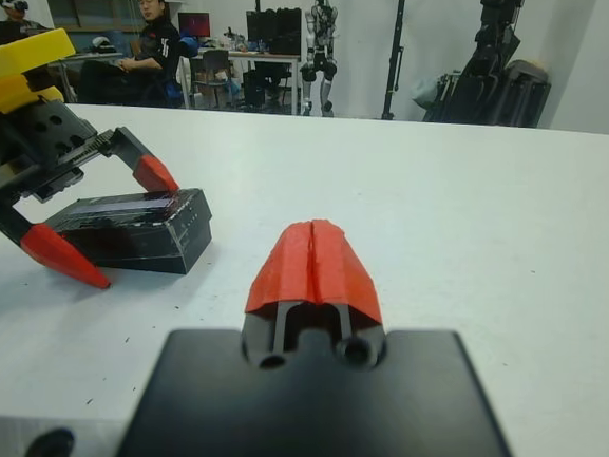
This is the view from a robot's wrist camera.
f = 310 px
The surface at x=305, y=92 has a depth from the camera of 260.8 centimeters.
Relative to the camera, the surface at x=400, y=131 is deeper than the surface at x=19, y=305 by 38.8 centimeters.
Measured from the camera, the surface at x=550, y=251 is 25.5 centimeters away.
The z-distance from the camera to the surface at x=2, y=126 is 18.6 centimeters.
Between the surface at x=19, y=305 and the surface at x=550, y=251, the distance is 38.6 centimeters.
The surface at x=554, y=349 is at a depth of 16.9 centimeters.
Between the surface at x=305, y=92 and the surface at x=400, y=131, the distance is 222.6 centimeters.
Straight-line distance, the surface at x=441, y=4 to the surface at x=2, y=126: 299.7 centimeters.
